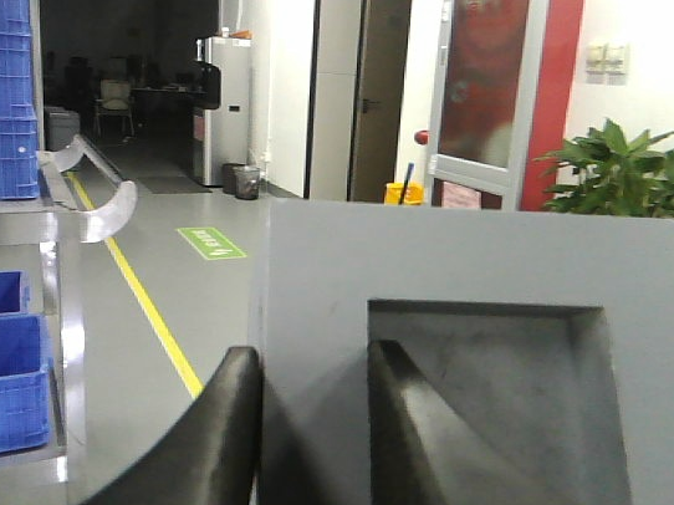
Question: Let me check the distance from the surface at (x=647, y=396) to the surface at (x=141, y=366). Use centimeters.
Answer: 241.2cm.

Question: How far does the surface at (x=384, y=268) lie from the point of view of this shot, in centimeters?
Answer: 12.6cm.

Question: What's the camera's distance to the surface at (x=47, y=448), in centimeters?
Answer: 123.4cm.

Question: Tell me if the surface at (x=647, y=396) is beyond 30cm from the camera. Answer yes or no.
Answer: No.

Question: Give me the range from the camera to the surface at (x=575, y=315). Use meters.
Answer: 0.141m.

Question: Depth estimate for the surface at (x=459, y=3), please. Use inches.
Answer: 120.3in.

